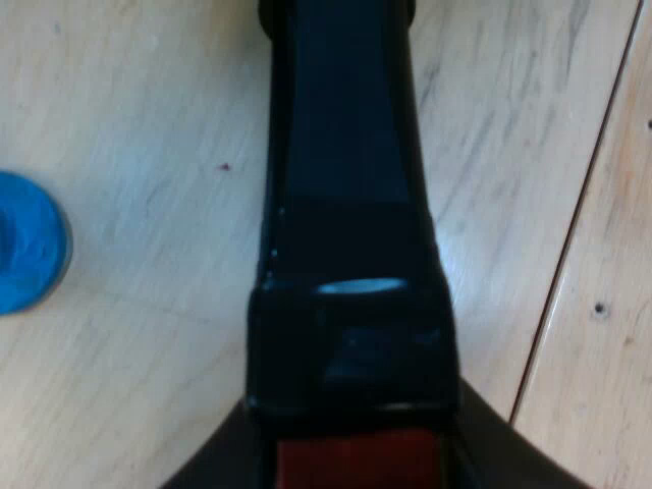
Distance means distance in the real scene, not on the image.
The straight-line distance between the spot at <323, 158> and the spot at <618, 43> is nineteen centimetres.
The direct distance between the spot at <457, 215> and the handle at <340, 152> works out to fourteen centimetres.
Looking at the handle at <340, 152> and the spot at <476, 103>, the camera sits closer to the handle at <340, 152>.
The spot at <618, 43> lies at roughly twenty-three centimetres from the camera.
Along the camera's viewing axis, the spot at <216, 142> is twenty-two centimetres out.
